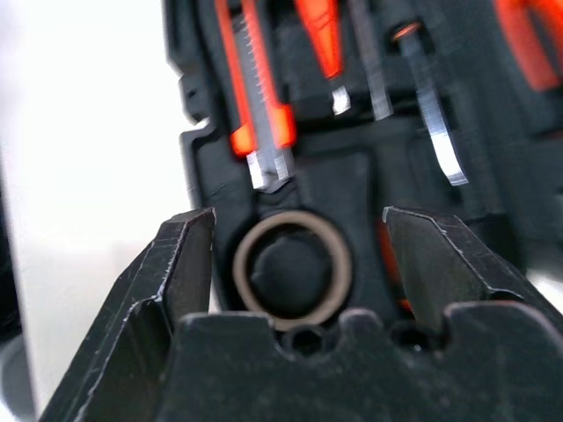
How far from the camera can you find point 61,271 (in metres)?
0.162

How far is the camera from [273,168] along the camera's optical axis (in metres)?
0.146

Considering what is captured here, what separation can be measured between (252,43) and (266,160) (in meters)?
0.055

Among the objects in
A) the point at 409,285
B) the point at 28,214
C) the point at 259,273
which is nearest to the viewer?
the point at 409,285

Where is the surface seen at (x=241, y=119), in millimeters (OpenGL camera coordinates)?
(-15, 40, -152)

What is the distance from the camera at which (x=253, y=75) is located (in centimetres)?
15.3

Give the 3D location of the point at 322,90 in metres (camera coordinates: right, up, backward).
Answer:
(0.020, 0.052, -0.152)

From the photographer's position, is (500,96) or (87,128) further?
(87,128)

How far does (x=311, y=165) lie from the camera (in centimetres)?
14.9

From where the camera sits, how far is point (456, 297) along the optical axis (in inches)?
2.77

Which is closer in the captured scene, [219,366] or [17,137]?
[219,366]

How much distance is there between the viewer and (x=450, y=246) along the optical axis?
0.237ft

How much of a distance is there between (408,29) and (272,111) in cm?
7.3

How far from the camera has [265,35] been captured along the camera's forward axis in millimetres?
154

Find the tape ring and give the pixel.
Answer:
(294, 268)

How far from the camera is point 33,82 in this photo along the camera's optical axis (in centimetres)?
18.2

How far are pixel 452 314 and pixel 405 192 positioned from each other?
3.64 inches
